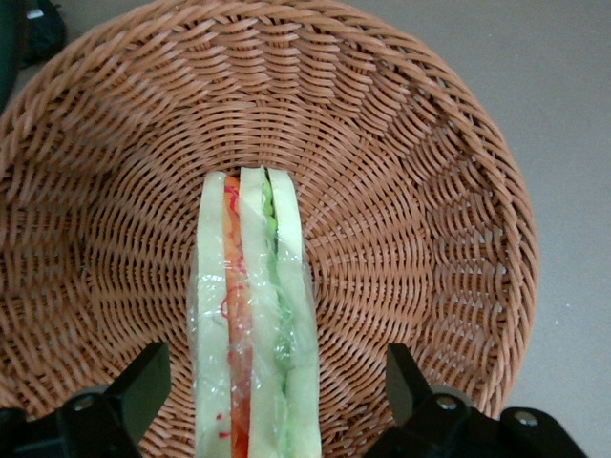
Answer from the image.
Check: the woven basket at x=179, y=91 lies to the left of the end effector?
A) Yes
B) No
A) Yes
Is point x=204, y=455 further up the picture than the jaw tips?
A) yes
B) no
B) no
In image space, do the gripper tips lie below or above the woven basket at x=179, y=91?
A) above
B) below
B) below
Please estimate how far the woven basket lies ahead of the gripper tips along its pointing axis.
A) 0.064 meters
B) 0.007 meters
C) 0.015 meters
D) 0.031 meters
A) 0.064 meters
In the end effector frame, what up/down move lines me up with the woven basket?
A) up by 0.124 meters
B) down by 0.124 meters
A) up by 0.124 meters
